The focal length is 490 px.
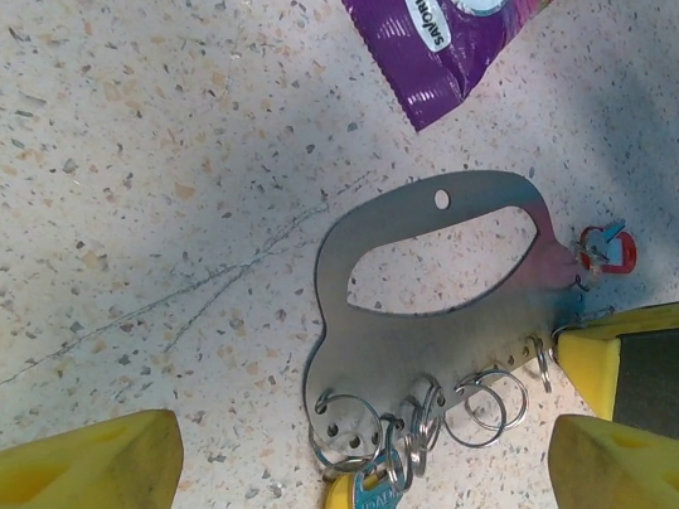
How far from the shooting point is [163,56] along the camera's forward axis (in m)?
0.137

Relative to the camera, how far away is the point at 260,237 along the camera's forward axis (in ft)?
0.486

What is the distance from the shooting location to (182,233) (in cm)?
13.6

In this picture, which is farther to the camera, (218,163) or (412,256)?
(412,256)

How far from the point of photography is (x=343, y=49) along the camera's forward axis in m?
0.168

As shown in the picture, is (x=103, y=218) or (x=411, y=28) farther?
(x=411, y=28)

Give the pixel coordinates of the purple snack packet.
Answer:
(484,20)

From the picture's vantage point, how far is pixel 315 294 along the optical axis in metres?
0.157

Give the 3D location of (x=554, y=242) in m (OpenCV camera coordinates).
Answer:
(0.099, -0.005, 0.221)

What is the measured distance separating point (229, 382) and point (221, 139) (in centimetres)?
7.0

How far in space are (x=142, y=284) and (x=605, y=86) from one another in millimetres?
247

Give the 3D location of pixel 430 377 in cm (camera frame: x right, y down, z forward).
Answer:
(3.3, 4.5, 17.8)

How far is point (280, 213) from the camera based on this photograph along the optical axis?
15.2 cm

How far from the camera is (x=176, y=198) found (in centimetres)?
13.7

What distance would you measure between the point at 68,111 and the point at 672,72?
0.330 m

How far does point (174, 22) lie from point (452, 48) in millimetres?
93

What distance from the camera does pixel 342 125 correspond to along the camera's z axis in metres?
0.166

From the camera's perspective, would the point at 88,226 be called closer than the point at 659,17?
Yes
